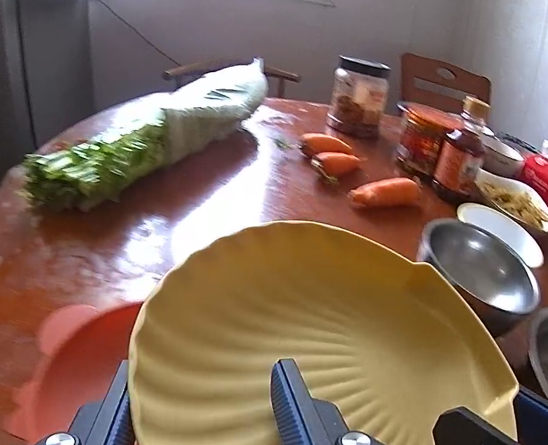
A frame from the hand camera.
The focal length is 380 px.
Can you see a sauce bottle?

Yep.

